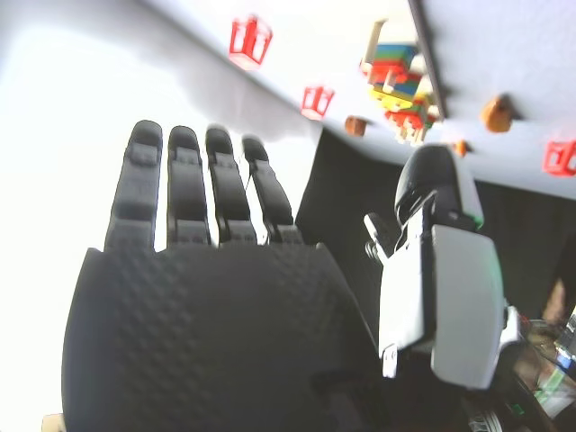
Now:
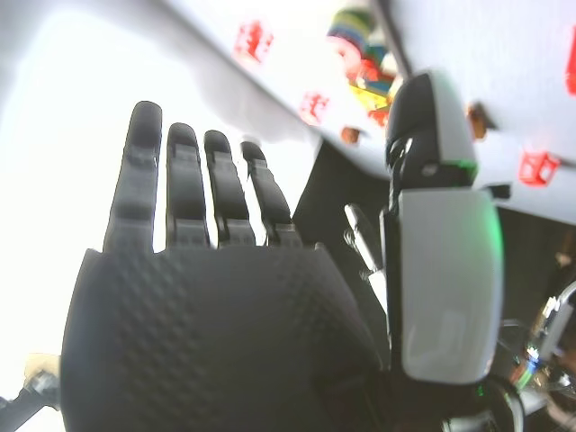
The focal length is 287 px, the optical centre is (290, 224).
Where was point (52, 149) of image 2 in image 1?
[42, 178]
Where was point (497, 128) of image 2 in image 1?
[524, 118]
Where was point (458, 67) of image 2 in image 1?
[488, 61]
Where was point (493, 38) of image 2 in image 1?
[536, 31]
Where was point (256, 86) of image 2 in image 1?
[251, 82]
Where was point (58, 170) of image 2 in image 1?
[51, 199]
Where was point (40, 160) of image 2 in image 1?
[30, 191]
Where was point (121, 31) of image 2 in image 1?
[99, 38]
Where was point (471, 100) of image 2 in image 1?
[498, 93]
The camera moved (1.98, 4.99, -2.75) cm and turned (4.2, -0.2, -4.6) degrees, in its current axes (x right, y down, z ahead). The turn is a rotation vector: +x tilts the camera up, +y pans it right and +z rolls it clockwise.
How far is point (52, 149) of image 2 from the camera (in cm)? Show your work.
In image 1: (42, 178)
Lens distortion: too large to triangulate
Estimated depth ~ 41.3 cm
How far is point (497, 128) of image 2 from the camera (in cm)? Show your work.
In image 1: (524, 118)
Lens distortion: too large to triangulate
Estimated depth ~ 38.9 cm
